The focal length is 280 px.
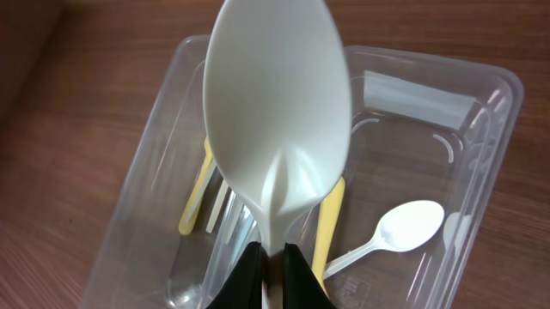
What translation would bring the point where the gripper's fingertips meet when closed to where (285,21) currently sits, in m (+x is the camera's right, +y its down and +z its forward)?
(0.004, -0.074, -0.013)

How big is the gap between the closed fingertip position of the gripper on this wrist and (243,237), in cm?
23.1

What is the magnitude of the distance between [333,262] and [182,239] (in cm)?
18.9

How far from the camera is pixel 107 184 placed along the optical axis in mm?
434

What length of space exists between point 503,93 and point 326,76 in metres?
0.164

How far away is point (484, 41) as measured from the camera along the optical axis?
28.5 cm

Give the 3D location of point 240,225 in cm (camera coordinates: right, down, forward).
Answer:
(-3.7, 8.3, 32.2)

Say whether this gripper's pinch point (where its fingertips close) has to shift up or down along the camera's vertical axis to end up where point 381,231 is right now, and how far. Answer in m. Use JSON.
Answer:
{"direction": "down", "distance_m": 0.037}

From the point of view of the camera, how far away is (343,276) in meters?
0.267

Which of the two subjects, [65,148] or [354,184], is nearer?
[354,184]

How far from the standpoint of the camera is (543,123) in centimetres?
24.5

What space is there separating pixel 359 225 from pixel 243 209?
0.130 m

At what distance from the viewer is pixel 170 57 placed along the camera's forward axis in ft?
1.549

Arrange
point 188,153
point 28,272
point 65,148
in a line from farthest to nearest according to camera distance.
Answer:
point 65,148 → point 28,272 → point 188,153

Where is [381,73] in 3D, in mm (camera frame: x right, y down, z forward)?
(90, -67, 231)

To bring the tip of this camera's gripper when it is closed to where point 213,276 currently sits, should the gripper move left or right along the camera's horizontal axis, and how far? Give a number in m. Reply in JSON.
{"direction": "left", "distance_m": 0.067}

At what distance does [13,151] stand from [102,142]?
0.277 meters

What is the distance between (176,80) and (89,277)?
30.7 cm

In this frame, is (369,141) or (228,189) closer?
(369,141)

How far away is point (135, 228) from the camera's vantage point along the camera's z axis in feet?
1.260

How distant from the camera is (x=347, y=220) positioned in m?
0.282

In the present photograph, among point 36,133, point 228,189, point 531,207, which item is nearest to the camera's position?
point 531,207

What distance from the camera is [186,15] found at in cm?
49.2

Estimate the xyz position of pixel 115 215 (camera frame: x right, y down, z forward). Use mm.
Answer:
(-229, 91, 405)

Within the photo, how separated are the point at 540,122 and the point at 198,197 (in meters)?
0.357

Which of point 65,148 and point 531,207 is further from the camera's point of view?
point 65,148

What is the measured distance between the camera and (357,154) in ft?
0.978
